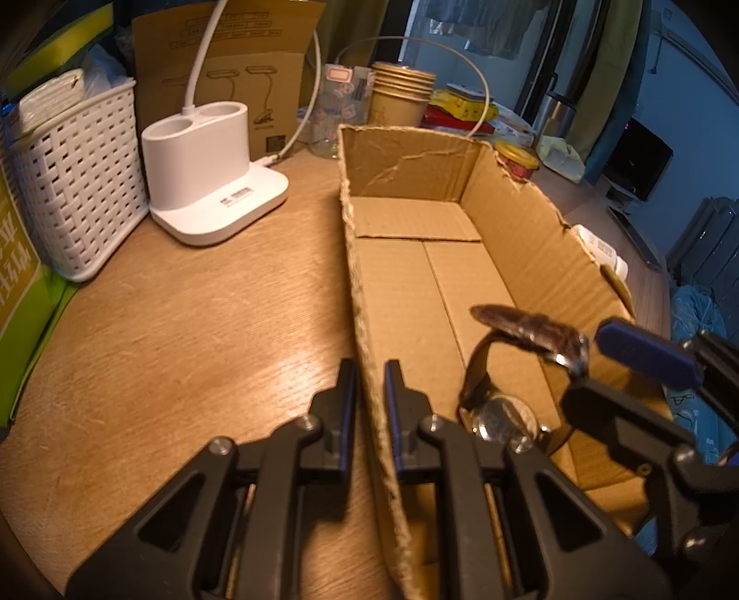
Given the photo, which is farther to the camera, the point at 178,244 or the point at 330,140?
the point at 330,140

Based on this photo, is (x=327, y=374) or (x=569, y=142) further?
(x=569, y=142)

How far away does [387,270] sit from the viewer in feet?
0.593

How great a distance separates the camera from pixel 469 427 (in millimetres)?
116

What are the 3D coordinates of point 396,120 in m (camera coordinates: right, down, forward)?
(0.033, -0.198, 0.268)

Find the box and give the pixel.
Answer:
(360, 296)

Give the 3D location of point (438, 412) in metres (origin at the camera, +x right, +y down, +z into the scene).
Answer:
(0.035, 0.055, 0.126)

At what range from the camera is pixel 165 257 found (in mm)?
156

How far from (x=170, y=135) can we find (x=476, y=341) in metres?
0.236

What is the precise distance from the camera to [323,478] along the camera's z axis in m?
0.067

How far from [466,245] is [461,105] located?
34.2 cm

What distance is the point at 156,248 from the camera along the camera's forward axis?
160 mm

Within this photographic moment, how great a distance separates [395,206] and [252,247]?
12.1 cm

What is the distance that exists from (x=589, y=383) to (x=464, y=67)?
9.218 ft

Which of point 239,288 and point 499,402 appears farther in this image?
point 239,288

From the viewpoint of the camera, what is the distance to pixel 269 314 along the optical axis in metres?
0.147

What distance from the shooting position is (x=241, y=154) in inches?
7.73

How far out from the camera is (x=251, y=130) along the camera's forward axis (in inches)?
8.73
